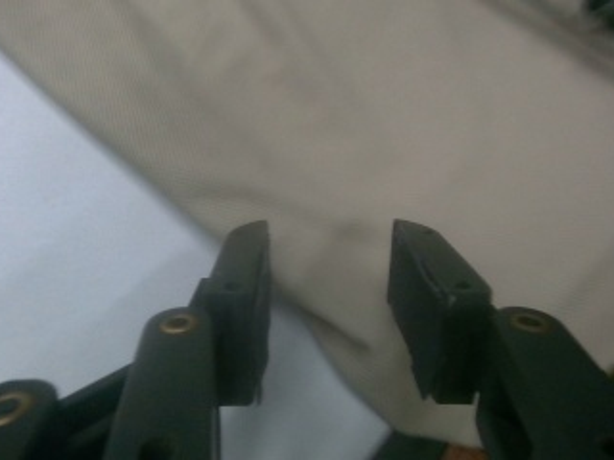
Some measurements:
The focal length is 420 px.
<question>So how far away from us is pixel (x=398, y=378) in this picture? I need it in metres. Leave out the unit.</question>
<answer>0.10</answer>
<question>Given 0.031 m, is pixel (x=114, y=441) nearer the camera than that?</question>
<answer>No</answer>
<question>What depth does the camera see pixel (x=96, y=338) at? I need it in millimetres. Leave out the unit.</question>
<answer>114</answer>
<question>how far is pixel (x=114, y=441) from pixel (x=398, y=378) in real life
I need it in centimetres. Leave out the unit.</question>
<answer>7</answer>
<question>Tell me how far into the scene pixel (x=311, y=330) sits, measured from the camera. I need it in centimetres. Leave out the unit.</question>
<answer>11</answer>
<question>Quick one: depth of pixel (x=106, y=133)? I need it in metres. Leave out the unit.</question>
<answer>0.13</answer>
